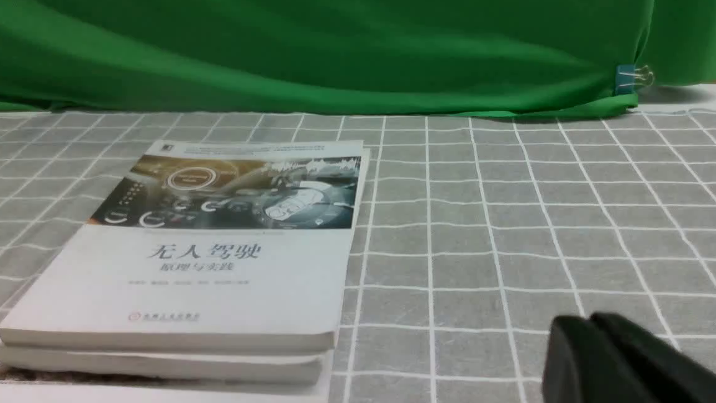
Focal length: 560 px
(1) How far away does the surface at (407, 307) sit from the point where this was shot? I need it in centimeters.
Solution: It's 36.6 centimeters away.
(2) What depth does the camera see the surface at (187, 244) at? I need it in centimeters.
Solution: About 38.5 centimeters from the camera.
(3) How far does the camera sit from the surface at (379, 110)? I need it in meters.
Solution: The surface at (379, 110) sits about 0.653 meters away.
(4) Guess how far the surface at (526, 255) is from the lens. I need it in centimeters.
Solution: The camera is 40.8 centimeters from the surface at (526, 255).
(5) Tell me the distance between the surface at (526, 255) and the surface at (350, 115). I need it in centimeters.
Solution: Looks like 31.2 centimeters.
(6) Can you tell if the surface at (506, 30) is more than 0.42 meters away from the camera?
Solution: Yes.
